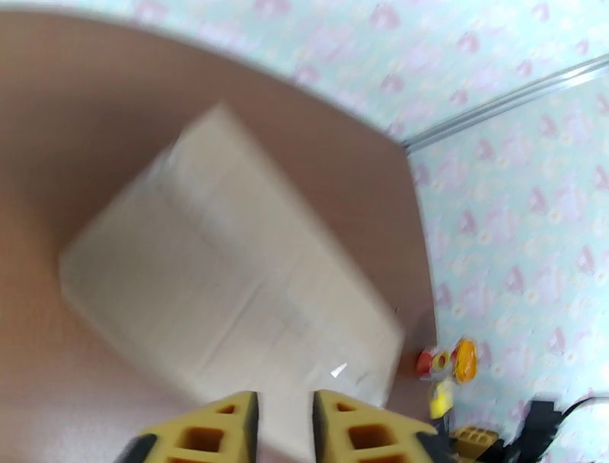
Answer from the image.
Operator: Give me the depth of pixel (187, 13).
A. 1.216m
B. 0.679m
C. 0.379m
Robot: C
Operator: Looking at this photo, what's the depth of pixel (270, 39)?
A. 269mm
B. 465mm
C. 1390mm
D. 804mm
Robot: B
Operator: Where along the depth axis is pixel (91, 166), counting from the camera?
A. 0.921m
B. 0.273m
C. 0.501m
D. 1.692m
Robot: B
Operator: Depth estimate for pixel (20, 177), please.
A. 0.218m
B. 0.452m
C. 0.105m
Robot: A
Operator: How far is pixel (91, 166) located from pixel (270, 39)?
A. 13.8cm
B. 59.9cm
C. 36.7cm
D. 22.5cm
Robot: C
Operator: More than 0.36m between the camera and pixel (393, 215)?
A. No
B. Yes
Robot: B
